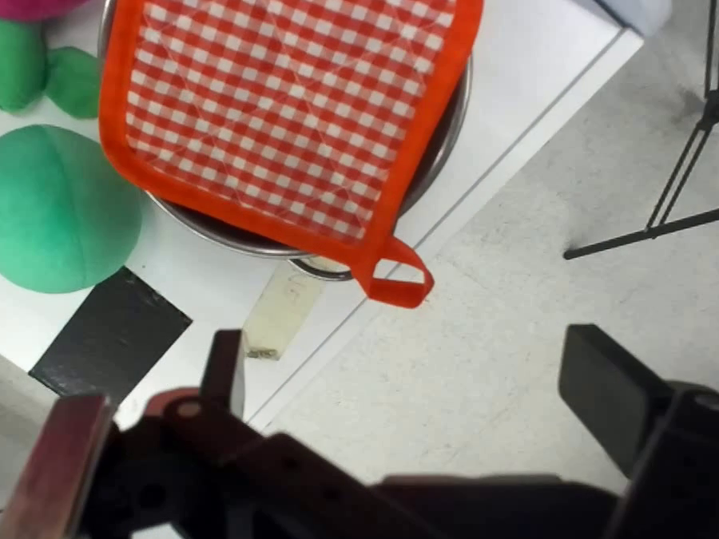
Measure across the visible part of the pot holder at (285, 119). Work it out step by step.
Actual size ≈ 11.4 cm
Edge pixels: (101, 93), (436, 152)
Size in the image = √((436 - 101)² + (152 - 93)²) = 340 px
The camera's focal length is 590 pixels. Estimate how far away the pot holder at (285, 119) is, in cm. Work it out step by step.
Depth = focal length × actual size / size in the image = 590 × 11.4 / 340 = 19.8 cm
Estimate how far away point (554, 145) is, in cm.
109.9
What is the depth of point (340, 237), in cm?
20.6
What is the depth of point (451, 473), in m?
1.425
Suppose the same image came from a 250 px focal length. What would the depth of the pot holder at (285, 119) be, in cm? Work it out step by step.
Depth = focal length × actual size / size in the image = 250 × 11.4 / 340 = 8.4 cm
